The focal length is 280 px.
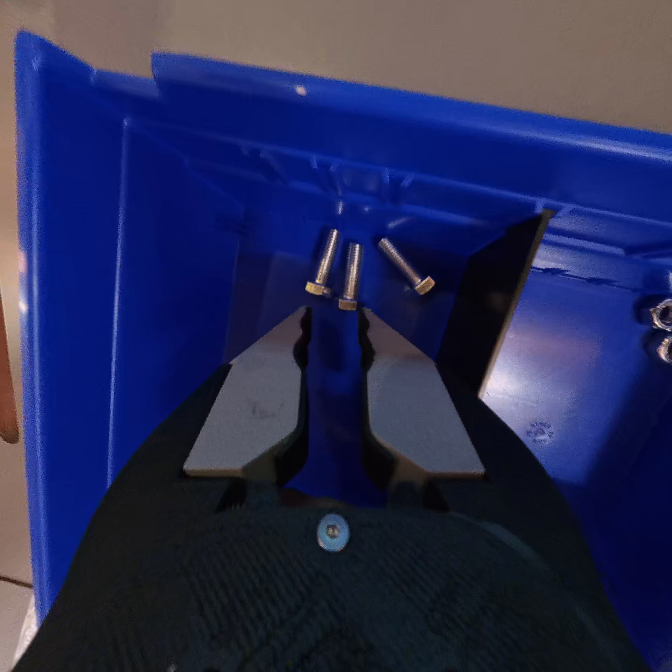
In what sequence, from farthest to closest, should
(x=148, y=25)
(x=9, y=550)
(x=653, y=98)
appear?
(x=9, y=550), (x=148, y=25), (x=653, y=98)

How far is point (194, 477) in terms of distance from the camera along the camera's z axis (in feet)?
0.204

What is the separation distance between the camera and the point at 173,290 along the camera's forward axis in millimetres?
133

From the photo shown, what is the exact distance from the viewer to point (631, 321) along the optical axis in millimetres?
154

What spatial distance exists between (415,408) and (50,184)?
0.399 ft

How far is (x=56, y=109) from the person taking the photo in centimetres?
7.6

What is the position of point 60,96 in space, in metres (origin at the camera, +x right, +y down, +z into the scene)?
(-0.074, -0.064, 0.075)

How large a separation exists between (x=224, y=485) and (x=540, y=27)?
0.229m

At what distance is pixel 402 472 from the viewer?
0.067m

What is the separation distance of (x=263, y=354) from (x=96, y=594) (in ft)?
0.214

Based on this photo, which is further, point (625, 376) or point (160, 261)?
point (625, 376)

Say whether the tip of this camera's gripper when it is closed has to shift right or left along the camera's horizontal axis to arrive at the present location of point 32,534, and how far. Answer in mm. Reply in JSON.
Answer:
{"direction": "left", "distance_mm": 116}

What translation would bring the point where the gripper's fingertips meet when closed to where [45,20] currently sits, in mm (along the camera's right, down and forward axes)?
(-167, -167, 9)

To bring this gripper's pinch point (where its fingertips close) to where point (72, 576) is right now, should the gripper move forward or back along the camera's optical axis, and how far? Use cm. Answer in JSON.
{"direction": "back", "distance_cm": 10.5}

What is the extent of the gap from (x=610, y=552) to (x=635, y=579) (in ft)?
0.049

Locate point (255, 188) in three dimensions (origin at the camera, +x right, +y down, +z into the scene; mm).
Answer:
(-37, -68, 130)

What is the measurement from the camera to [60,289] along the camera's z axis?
0.296ft

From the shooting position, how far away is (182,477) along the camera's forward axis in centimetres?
6.2

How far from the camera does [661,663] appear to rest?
136 mm

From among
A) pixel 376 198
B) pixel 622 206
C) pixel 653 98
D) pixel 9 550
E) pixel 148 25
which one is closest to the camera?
pixel 622 206

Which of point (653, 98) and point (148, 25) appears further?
point (148, 25)

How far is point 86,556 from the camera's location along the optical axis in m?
0.050

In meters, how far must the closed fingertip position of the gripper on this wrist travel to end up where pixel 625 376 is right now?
0.169

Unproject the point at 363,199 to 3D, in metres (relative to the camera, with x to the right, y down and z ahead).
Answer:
(0.011, -0.054, 0.112)

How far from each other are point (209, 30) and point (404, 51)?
0.106 metres

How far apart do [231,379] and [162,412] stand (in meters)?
0.091

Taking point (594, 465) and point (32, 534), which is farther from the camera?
point (594, 465)
